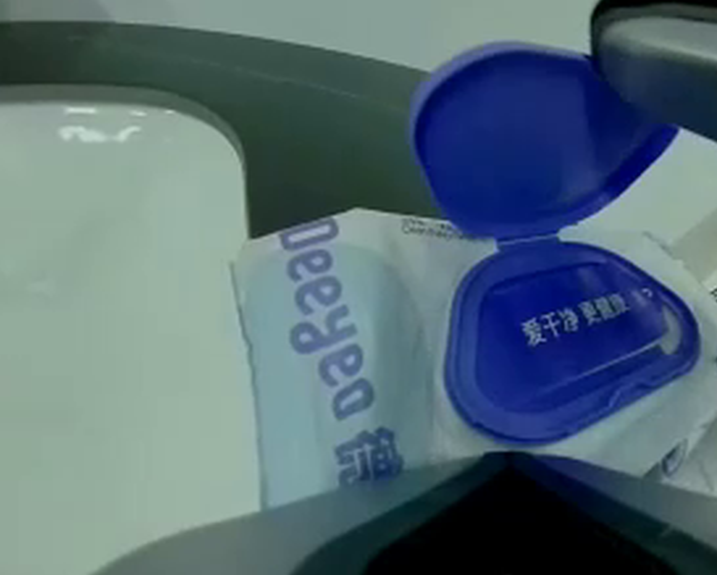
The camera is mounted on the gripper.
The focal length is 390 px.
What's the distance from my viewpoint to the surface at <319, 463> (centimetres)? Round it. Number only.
9
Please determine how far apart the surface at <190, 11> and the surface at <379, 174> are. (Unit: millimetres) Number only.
198
